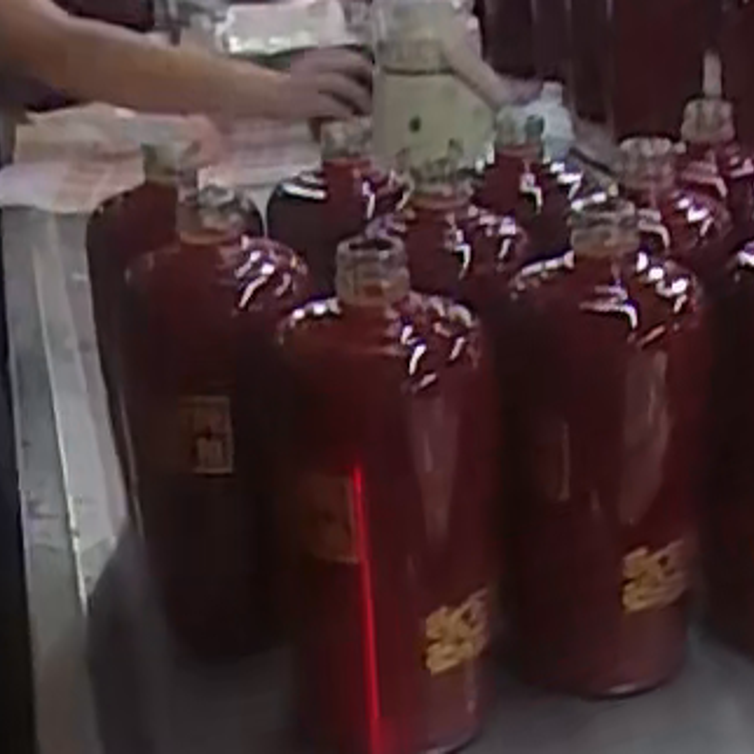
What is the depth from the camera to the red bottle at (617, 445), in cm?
53.4
